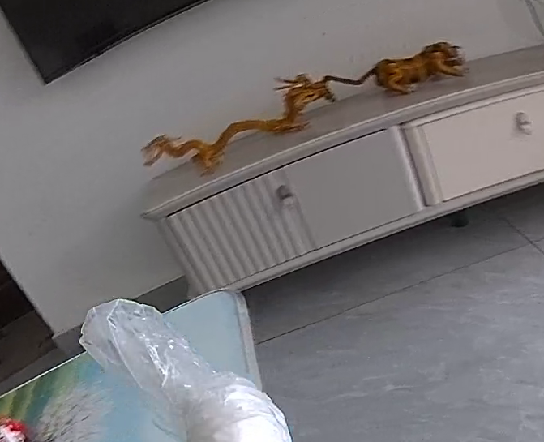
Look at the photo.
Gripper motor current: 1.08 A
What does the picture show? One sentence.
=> A tilted view of a room with a long, low, pale cabinet holding golden dragon and tiger-like figurines, with a light blue surface and clear plastic in the foreground.
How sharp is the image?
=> The image is somewhat soft and blurry, though the main objects are still recognizable.
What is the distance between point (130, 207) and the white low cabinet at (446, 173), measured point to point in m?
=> approximately 0.88m
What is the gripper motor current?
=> The gripper motor current is 1.08 A.
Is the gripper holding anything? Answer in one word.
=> Unclear
